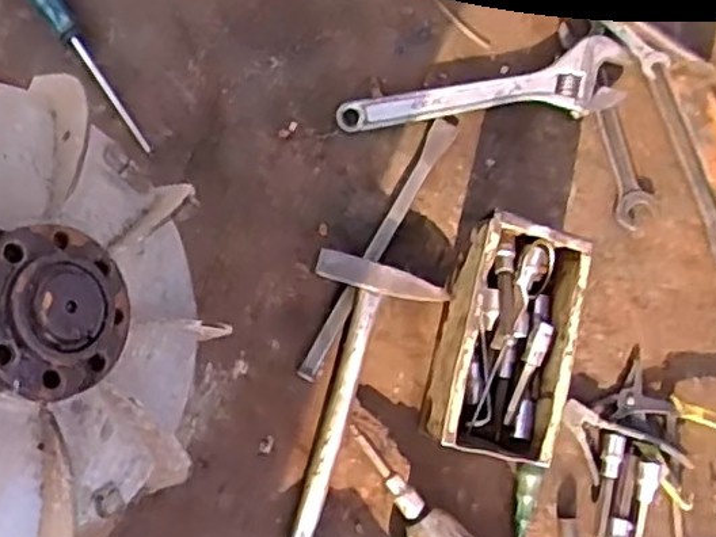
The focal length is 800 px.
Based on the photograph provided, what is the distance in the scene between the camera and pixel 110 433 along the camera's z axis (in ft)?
1.322

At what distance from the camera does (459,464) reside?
2.515ft

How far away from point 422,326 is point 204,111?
29.0cm

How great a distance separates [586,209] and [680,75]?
0.549 ft

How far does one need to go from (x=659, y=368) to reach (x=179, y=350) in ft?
1.759

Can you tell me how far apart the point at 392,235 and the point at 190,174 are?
19.7cm

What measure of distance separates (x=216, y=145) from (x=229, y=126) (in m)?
0.022

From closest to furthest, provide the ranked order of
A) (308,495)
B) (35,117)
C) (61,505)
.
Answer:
(61,505) < (35,117) < (308,495)

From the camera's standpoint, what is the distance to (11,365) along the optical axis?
33.4 cm

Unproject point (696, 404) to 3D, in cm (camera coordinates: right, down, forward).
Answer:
(32.9, 13.3, 79.0)

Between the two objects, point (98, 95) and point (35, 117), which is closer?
point (35, 117)

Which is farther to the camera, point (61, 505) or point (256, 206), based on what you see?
point (256, 206)

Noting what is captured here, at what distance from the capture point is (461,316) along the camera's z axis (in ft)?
2.323

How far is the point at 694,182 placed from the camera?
0.813 m

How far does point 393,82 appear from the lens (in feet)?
2.558

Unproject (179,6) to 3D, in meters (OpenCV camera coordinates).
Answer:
(-0.167, -0.246, 0.741)

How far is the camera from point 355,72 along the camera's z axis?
77.5cm

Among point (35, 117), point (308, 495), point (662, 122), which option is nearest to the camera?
point (35, 117)

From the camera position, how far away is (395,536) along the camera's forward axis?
0.735 m

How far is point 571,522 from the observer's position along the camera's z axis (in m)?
0.772

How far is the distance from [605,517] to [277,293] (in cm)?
37.8

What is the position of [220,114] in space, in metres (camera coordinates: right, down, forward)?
(-0.129, -0.144, 0.742)
